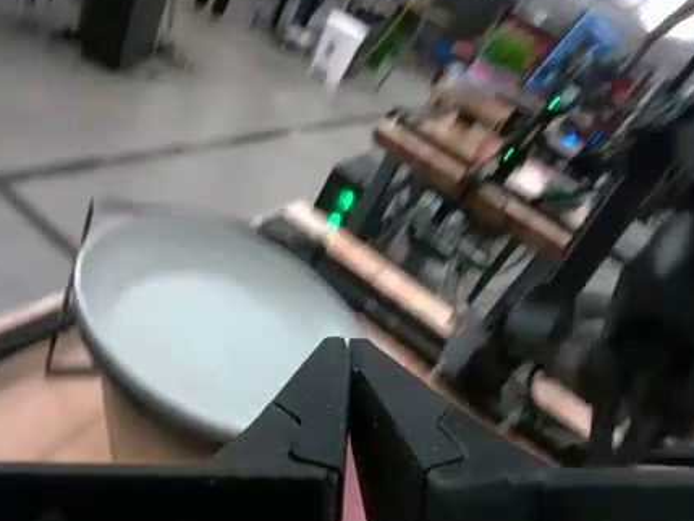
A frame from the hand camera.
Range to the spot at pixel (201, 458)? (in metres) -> 0.274 metres.
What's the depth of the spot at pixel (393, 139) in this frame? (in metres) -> 1.777 metres.
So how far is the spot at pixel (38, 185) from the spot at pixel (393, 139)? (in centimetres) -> 158.3 centimetres.
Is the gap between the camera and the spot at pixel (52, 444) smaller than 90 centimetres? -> Yes.
